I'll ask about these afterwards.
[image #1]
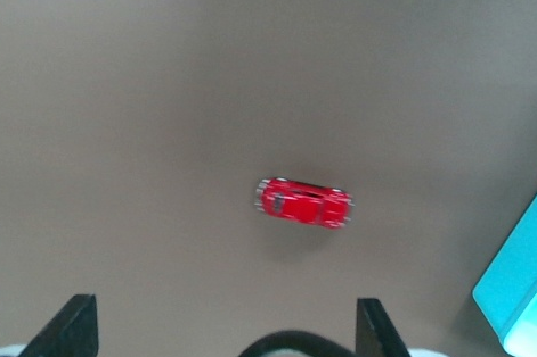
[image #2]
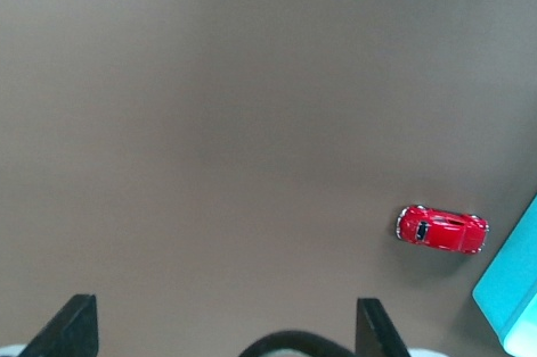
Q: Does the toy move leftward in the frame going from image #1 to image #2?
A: no
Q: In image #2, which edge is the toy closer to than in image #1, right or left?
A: right
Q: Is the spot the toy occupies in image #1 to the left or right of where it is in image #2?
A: left
